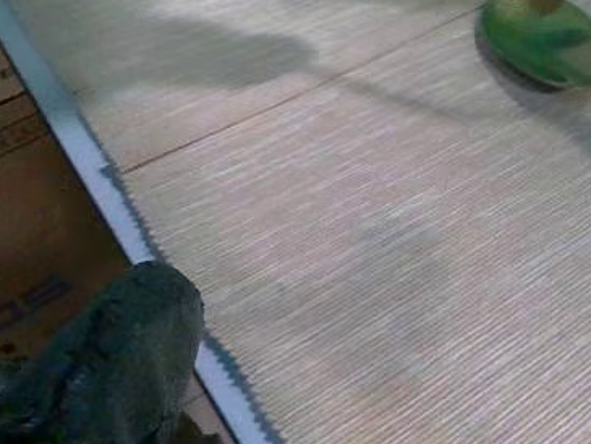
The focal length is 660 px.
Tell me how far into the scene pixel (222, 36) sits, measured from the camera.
Roughly 25.6 centimeters
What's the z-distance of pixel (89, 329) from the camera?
Roughly 7.8 centimeters
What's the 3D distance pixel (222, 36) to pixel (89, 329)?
Roughly 19.7 centimeters
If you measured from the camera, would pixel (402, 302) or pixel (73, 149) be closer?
Pixel (402, 302)
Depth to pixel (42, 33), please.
Roughly 26.6 centimeters
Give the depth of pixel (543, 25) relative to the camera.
Roughly 23.6 centimeters
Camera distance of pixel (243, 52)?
Roughly 25.0 centimeters
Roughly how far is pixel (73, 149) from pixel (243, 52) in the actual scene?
Roughly 7.1 centimeters
